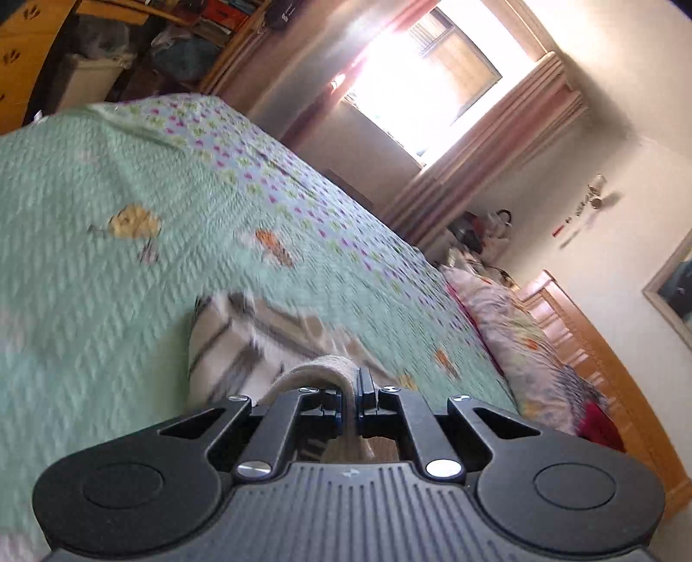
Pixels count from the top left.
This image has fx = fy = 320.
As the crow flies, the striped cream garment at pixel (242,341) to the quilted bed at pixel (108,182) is 0.4 m.
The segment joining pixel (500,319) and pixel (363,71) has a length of 1.8 m.
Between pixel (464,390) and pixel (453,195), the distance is 1.9 m.
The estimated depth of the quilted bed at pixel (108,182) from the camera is 0.4 m.
